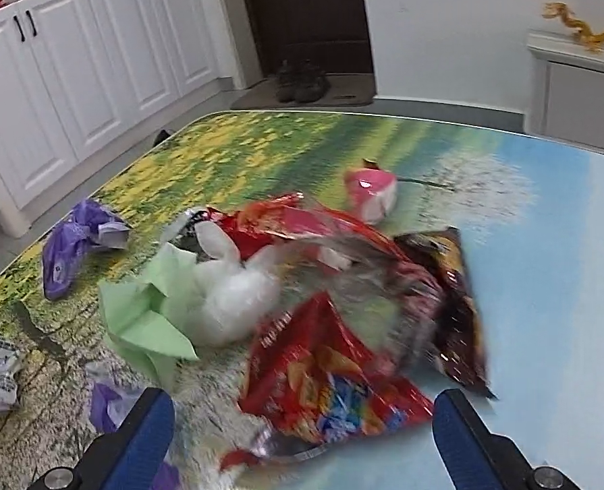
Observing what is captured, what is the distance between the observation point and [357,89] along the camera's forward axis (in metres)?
1.94

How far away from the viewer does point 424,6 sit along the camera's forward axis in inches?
49.14

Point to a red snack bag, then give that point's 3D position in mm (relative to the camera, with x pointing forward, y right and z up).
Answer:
[323,384], at (166, 9, -58)

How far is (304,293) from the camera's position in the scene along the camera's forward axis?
253mm

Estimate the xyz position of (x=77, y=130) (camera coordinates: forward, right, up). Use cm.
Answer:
(164.5, -101.4, 54.4)

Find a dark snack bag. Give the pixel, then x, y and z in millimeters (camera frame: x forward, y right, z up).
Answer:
(452, 302), at (185, 71, -26)

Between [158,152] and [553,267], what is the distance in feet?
1.50

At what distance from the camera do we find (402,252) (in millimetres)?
197

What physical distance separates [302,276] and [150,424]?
182mm

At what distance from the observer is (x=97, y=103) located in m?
1.70

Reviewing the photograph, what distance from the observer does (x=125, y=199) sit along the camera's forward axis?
41.5 centimetres

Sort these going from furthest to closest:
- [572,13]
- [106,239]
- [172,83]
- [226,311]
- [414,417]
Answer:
[172,83]
[572,13]
[106,239]
[226,311]
[414,417]

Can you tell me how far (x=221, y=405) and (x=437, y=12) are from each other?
1.47m

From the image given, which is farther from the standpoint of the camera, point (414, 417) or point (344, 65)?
point (344, 65)

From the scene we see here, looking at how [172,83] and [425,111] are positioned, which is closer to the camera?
[425,111]

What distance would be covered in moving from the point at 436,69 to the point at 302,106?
705 millimetres

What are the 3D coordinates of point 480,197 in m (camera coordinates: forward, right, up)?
(0.298, 0.137, 0.039)

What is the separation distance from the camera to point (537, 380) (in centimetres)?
17.3

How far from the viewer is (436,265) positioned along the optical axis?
0.20m
